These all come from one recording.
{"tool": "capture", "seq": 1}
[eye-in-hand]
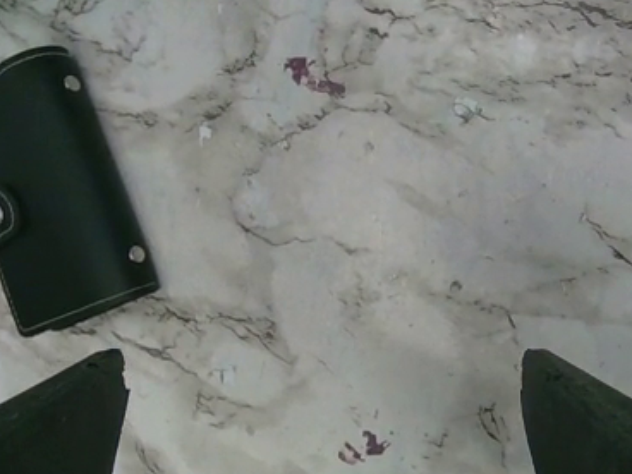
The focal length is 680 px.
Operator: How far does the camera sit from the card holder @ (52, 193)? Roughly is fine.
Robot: 11 inches
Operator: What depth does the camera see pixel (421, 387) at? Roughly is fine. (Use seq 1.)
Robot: 9 inches
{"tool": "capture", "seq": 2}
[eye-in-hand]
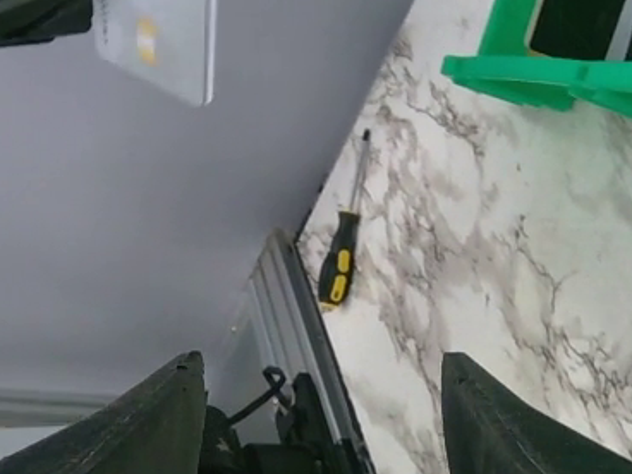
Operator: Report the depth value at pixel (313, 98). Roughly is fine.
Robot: 26 inches
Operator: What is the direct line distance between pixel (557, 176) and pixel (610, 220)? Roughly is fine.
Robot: 2 inches
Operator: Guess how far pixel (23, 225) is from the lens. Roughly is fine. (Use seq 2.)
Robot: 27 inches
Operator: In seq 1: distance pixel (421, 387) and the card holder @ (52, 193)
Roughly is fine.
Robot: 6 inches
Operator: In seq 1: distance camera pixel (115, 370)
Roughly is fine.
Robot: 6 inches
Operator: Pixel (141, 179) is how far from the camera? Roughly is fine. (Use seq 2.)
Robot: 27 inches
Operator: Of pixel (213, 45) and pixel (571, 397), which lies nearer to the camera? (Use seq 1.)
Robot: Pixel (571, 397)
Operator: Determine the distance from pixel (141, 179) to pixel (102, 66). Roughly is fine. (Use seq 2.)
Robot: 5 inches
